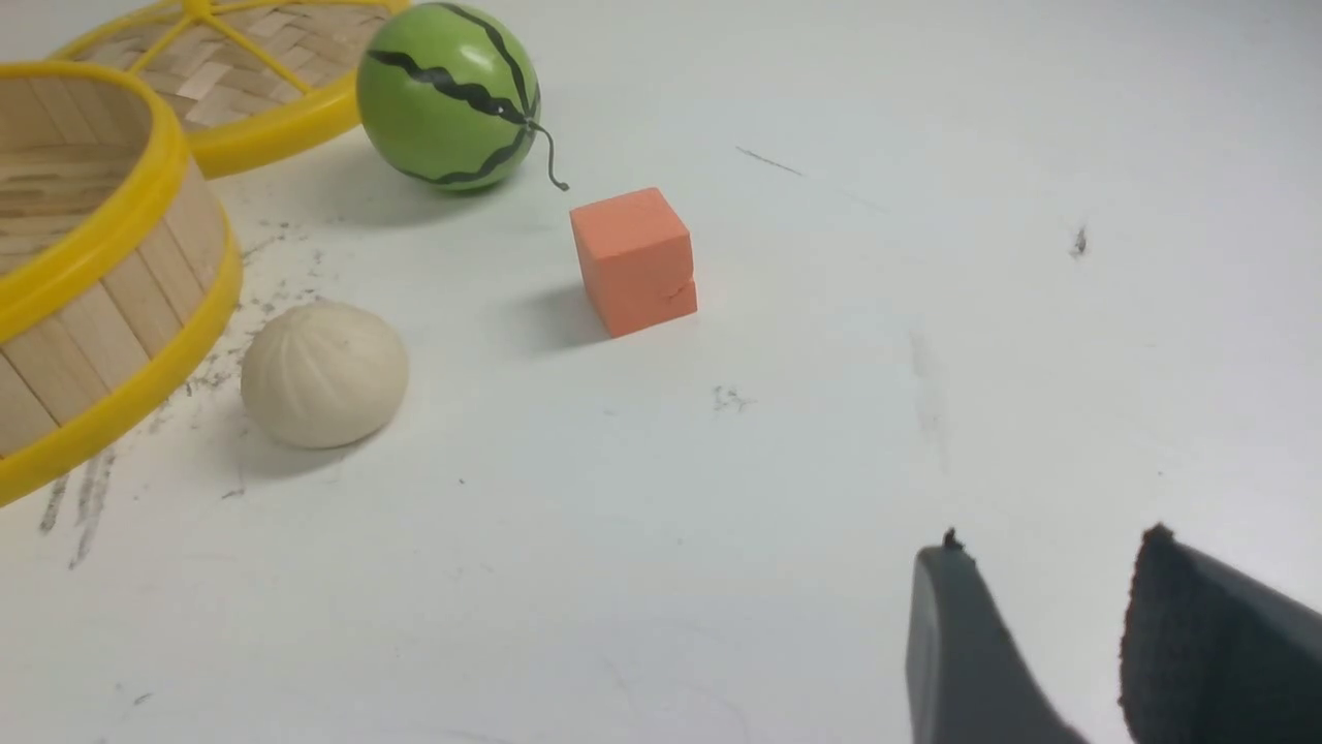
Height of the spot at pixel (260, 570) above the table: 0.0 inches.
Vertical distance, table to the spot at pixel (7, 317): 2.4 inches.
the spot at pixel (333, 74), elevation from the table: 0.9 inches.
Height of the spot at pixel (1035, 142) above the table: 0.0 inches.
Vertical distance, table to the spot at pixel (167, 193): 2.3 inches.
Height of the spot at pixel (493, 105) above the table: 1.9 inches.
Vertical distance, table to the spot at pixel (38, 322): 2.1 inches.
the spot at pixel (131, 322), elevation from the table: 1.3 inches.
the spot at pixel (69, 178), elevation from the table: 1.2 inches.
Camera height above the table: 8.6 inches.
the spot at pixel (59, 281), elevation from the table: 2.4 inches.
